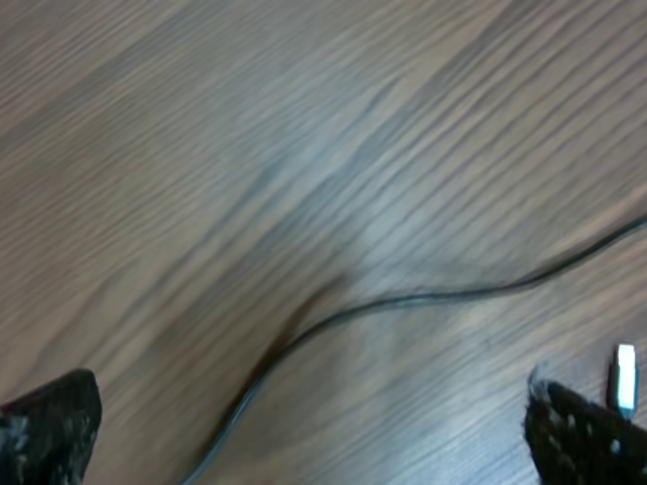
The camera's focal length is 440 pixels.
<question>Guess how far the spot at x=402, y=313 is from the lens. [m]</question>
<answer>approx. 0.228 m</answer>
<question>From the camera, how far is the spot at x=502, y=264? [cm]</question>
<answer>approx. 22.9 cm</answer>
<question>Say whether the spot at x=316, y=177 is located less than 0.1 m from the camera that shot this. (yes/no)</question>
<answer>no</answer>
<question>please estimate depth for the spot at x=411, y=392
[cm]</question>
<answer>approx. 22.7 cm</answer>
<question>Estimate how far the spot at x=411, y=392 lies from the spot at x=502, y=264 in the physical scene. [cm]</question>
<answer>approx. 8.2 cm</answer>
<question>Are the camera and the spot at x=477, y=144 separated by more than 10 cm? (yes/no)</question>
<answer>yes</answer>
